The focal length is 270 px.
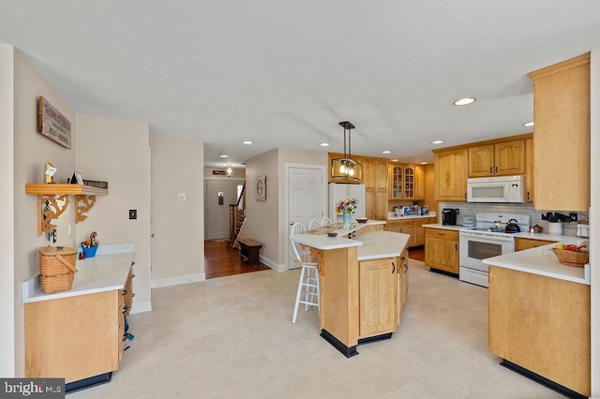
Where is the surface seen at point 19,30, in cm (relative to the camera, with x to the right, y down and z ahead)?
(-157, -95, 150)

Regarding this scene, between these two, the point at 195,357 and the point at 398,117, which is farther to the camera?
the point at 398,117

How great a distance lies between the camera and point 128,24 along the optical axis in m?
1.43

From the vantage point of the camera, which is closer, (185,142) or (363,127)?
(363,127)

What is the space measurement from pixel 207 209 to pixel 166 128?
565cm

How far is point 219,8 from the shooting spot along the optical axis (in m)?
1.31

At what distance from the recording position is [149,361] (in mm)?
2309

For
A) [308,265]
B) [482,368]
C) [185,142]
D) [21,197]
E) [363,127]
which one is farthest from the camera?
[185,142]

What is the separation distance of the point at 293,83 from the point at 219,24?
0.84 metres

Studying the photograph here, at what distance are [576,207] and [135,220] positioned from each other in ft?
13.7

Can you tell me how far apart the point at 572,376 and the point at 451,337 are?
0.93m

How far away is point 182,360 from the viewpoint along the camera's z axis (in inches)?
91.7

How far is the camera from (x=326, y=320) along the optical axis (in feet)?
8.80

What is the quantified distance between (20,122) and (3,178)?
15.6 inches

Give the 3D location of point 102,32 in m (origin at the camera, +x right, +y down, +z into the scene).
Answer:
(-1.10, -0.93, 1.50)

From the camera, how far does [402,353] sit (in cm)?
239

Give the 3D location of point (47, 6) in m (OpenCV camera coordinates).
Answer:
(-1.22, -0.93, 1.29)

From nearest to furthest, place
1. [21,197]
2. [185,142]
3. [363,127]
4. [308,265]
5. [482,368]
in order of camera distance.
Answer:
[21,197]
[482,368]
[308,265]
[363,127]
[185,142]

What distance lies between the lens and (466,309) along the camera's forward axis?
3.31 meters

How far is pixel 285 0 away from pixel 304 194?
163 inches

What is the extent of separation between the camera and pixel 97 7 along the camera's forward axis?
1.30 meters

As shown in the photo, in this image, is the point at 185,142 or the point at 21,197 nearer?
the point at 21,197

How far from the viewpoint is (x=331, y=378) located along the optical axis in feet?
6.77
